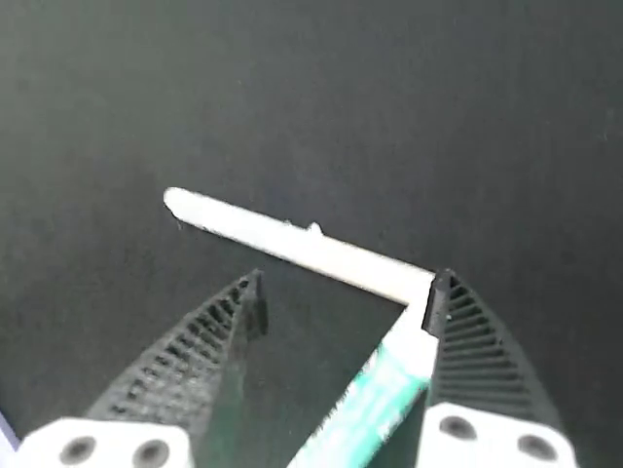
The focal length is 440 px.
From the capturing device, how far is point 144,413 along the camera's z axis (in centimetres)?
8.5

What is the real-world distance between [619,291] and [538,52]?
10.4cm

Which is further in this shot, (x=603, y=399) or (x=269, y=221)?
(x=269, y=221)

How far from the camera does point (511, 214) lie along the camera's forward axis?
0.572 ft

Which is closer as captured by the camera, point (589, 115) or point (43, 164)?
point (589, 115)

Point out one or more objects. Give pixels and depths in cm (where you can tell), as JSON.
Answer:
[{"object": "white pen", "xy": [293, 243], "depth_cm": 19.7}, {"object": "green marker", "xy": [375, 384]}]

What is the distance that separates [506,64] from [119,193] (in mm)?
200

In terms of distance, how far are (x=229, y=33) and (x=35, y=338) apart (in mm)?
193

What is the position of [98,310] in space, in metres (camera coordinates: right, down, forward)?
(-0.103, 0.041, 0.221)

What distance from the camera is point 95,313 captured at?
221 millimetres

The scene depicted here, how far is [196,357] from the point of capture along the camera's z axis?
3.92 inches

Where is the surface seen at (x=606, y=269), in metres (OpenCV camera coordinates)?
(0.108, 0.015, 0.159)

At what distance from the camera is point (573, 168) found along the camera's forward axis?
172mm

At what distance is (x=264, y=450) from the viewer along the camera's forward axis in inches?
6.98

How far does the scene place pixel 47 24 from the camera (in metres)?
0.303

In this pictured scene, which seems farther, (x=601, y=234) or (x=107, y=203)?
(x=107, y=203)

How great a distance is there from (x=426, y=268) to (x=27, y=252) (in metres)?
0.215

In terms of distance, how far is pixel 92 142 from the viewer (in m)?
0.256
